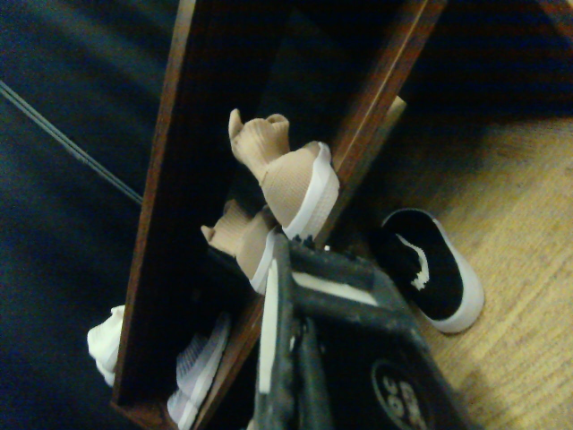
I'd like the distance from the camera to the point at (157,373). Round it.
roughly 35 centimetres
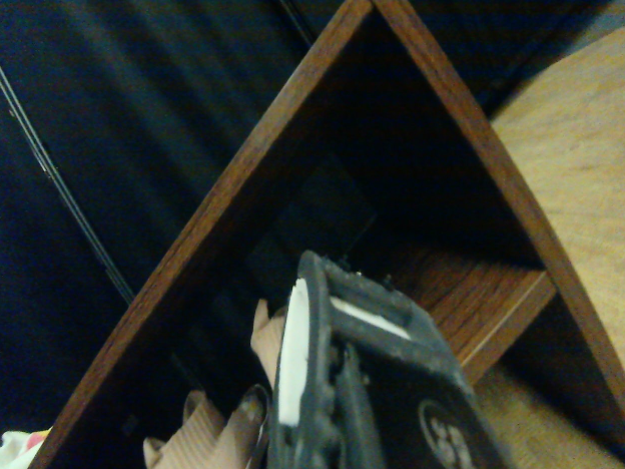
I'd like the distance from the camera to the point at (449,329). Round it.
roughly 18 centimetres
